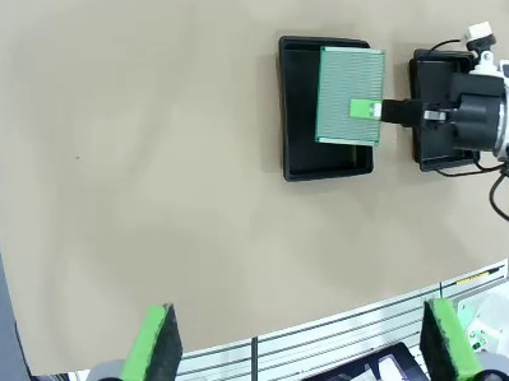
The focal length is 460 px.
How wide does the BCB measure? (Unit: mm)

78 mm

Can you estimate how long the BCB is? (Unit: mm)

119 mm

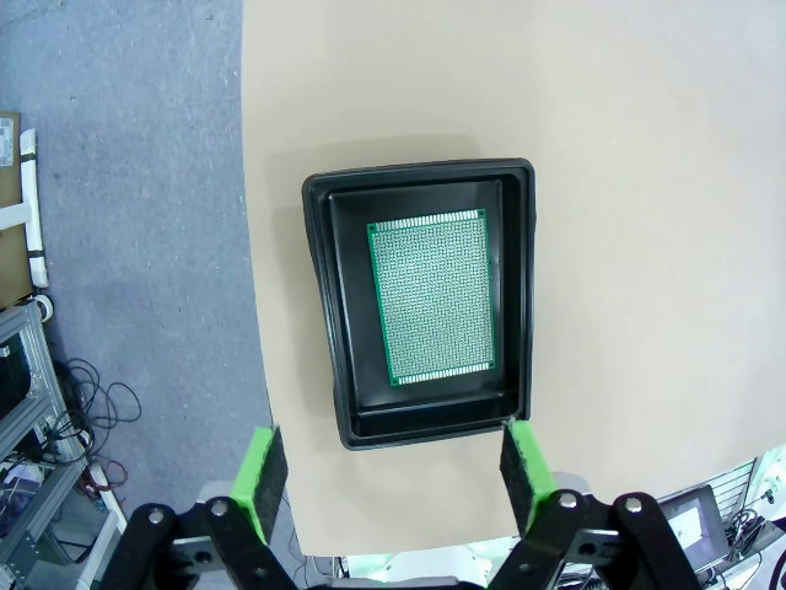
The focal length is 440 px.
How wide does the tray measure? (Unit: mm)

131 mm

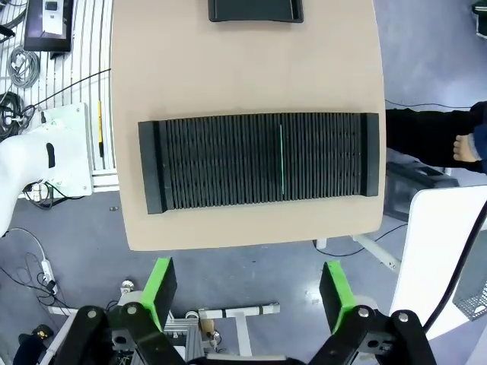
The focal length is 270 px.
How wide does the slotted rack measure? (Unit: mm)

178 mm

